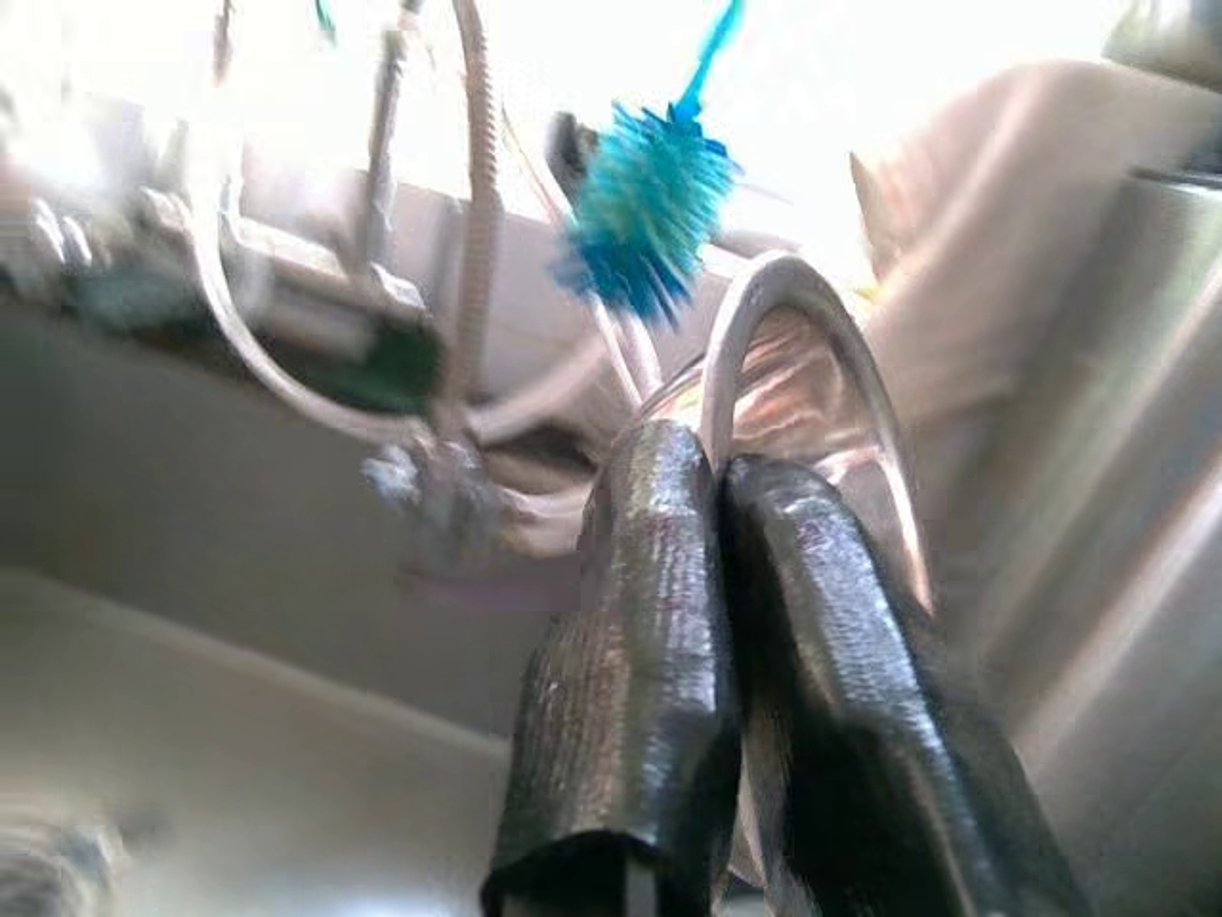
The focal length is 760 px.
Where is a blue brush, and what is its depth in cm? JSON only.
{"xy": [655, 190], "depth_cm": 29.3}
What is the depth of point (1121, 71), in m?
0.272
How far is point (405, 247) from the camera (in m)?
0.441
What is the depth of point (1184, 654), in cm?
20.6
